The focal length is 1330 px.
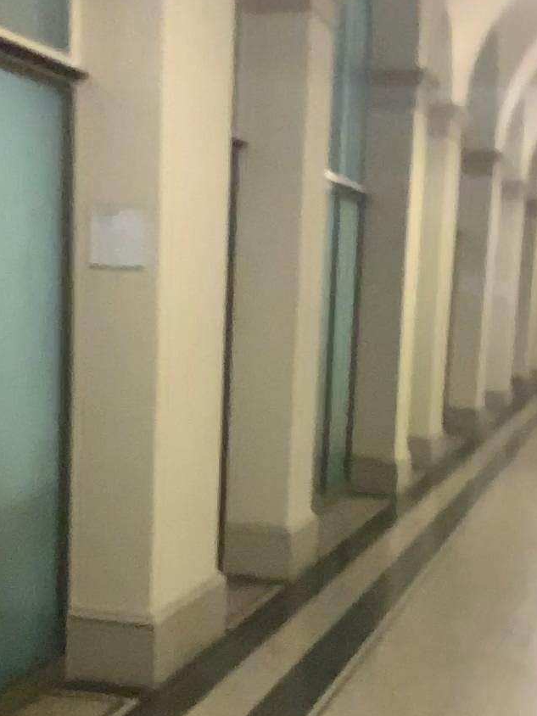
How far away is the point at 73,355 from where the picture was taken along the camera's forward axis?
4815 millimetres

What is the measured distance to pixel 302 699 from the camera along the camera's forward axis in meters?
4.74

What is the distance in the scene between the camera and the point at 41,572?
4669mm

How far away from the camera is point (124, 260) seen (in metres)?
4.86

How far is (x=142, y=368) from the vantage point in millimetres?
4865

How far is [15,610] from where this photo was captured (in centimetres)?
451

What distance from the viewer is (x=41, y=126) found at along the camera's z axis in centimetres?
460
